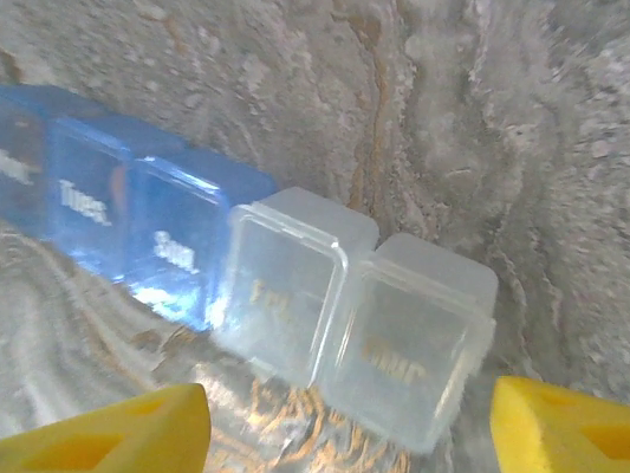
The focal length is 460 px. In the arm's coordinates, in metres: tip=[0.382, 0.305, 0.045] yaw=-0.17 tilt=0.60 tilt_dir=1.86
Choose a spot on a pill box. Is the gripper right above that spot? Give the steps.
Pill box: pixel (415, 326)
Spot straight below the gripper: (356, 395)
Gap right in the picture ≈ 0.013 m
Gap up in the picture ≈ 0.015 m
Picture right, in the arm's axes = (cos(yaw), sin(yaw)) = (cos(-0.17), sin(-0.17)) = (0.986, -0.169)
Picture up, in the arm's axes = (-sin(yaw), cos(yaw)) = (0.169, 0.986)
Move = gap right · picture right + gap up · picture up = 0.013 · (0.986, -0.169) + 0.015 · (0.169, 0.986) = (0.015, 0.013) m
Goal = tip + move = (0.382, 0.305) + (0.015, 0.013) = (0.397, 0.318) m
Distance to move = √(0.015² + 0.013²) = 0.01985 m
Lined up (within 0.02 m)? 0.01985 < 0.02, so yes
